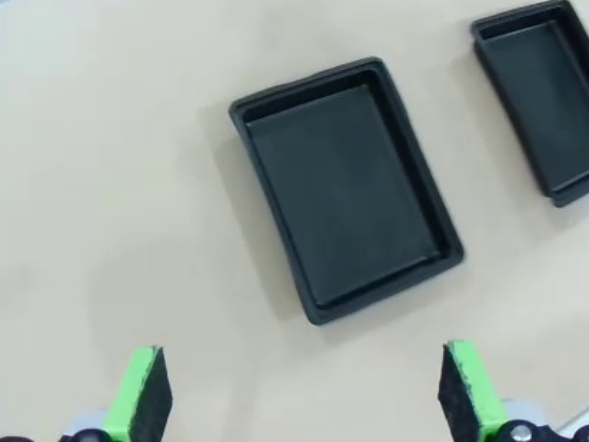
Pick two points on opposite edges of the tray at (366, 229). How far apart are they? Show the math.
True span ≈ 18.7 cm
Opposite edges: (307, 78), (389, 295)
Span in the image = √((389 - 307)² + (295 - 78)²) = 232 px
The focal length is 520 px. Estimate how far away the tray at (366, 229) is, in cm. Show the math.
Distance from the camera = focal length × true span / span in the image = 520 × 18.7 / 232 = 41.9 cm
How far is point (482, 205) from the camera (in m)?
0.449
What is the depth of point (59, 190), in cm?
40.4
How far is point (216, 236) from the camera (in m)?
0.416
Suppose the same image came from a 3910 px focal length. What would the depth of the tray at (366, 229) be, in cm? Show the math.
Distance from the camera = focal length × true span / span in the image = 3910 × 18.7 / 232 = 315.2 cm
